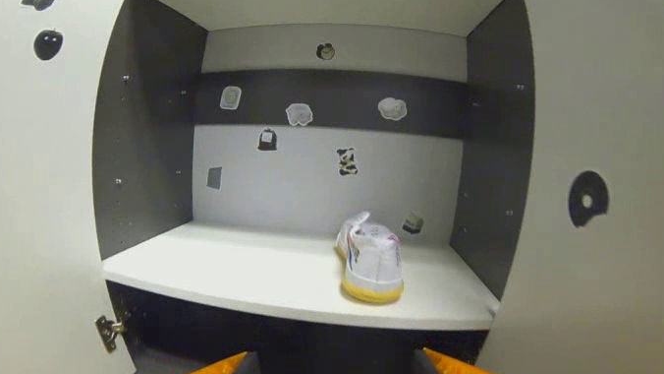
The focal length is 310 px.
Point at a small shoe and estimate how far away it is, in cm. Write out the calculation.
Position in the image: (373, 254)
Edge pixels: (346, 260), (400, 265)
Apparent size = √((400 - 346)² + (265 - 260)²) = 54 px
Actual size ≈ 5.3 cm
Depth = focal length · actual size / apparent size = 310 · 5.3 / 54 = 30.4 cm
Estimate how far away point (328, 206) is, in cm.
54.5
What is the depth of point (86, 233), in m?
0.281
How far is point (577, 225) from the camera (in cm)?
16.8
